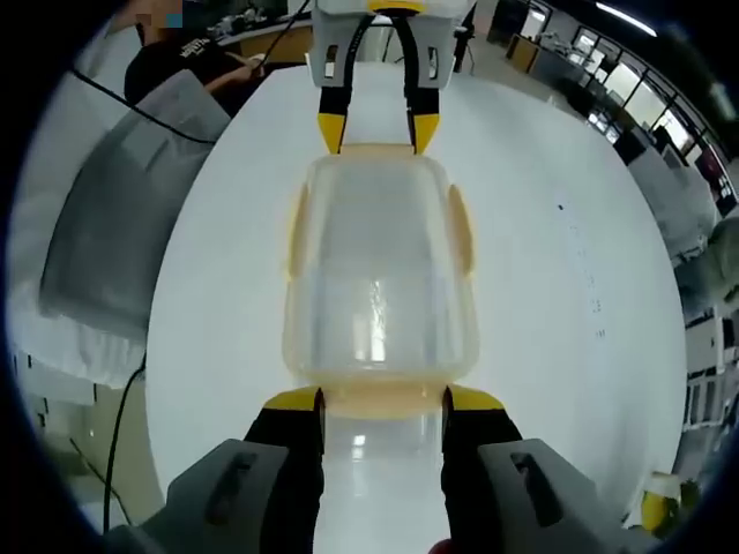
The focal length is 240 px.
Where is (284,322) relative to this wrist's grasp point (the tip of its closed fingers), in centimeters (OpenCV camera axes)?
(-10.1, -1.6, 9.0)

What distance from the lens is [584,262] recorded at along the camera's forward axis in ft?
0.89

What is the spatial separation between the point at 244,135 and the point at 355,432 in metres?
0.46

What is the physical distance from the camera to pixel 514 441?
5.8 cm

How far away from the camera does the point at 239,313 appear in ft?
0.72

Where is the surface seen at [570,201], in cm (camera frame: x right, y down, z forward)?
(33.7, -14.0, 31.7)

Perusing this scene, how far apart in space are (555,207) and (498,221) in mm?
139

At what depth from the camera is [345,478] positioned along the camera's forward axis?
17.1 centimetres

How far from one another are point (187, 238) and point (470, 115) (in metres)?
0.52

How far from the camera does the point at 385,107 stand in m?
0.36

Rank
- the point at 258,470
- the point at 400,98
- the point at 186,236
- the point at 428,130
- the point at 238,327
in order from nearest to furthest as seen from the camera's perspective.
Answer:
1. the point at 258,470
2. the point at 428,130
3. the point at 238,327
4. the point at 186,236
5. the point at 400,98

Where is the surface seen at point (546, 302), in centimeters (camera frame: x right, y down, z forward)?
(20.1, 2.6, 24.5)

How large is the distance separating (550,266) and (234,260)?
38.4 centimetres

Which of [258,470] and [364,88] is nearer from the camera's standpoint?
[258,470]

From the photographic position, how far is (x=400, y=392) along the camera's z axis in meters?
0.11

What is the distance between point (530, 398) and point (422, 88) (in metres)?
0.30

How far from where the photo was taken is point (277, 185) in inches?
10.97

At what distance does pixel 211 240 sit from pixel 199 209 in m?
0.07

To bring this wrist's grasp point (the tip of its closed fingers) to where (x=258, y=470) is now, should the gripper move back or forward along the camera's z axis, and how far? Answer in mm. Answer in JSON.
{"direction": "back", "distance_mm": 82}

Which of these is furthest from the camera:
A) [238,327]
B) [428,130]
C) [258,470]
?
[238,327]

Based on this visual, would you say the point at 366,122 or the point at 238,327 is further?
the point at 366,122

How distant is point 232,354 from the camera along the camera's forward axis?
0.20 meters

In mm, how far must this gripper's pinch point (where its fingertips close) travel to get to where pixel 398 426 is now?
101

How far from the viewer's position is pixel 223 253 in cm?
24.2

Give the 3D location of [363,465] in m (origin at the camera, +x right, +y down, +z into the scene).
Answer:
(-0.015, 0.169, 0.178)

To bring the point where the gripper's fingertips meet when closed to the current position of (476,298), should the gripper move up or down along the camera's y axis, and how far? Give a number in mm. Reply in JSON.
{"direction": "up", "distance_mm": 37}

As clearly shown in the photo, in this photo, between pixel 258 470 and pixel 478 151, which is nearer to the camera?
pixel 258 470
